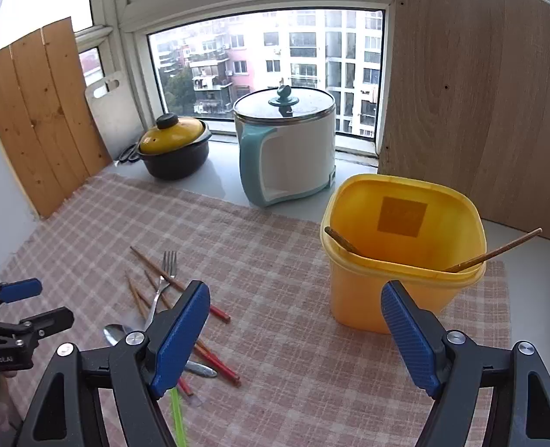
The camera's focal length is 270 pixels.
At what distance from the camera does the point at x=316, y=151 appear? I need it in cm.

39.7cm.

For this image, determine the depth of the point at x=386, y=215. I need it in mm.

276mm.

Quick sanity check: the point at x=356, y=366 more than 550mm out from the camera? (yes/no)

No.

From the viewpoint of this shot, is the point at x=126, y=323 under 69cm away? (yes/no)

Yes.

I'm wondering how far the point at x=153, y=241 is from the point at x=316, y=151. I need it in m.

0.302m.

